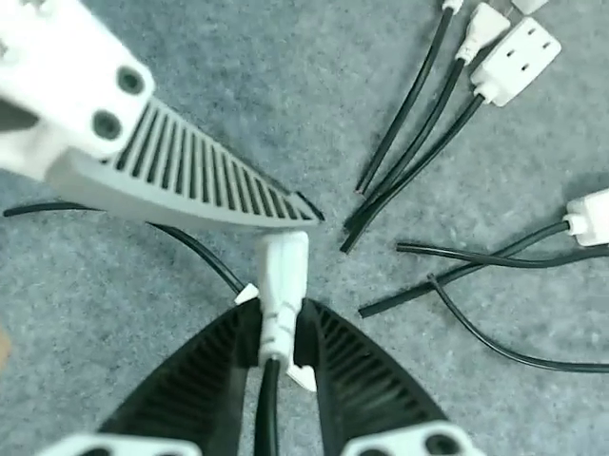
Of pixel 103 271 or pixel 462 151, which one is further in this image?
pixel 462 151

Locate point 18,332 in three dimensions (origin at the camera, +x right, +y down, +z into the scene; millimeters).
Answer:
(-133, 46, 192)

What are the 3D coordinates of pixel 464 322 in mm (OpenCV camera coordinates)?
(78, 49, 225)

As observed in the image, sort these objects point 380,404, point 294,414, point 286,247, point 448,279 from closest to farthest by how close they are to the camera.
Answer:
point 380,404
point 286,247
point 294,414
point 448,279

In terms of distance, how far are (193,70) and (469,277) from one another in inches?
7.39

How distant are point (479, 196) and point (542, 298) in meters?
0.07

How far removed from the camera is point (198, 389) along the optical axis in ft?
0.29

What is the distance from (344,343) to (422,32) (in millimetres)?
226

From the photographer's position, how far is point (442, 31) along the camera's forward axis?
0.26m

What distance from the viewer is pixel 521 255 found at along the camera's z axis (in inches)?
9.58

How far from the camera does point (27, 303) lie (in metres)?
0.20

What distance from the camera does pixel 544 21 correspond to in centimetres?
28.4

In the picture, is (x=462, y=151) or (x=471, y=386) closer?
(x=471, y=386)

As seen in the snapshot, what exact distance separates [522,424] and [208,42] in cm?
26.3

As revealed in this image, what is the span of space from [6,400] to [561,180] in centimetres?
31.1

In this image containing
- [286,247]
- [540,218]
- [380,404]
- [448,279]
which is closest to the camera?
[380,404]

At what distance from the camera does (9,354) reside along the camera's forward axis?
0.623ft

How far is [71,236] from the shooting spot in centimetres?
20.6

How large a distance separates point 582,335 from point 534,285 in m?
0.04

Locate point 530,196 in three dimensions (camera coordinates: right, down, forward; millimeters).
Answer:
(127, -19, 253)

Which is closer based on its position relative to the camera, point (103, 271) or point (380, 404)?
point (380, 404)

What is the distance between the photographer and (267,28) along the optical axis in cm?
24.7

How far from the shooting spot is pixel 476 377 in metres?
0.22
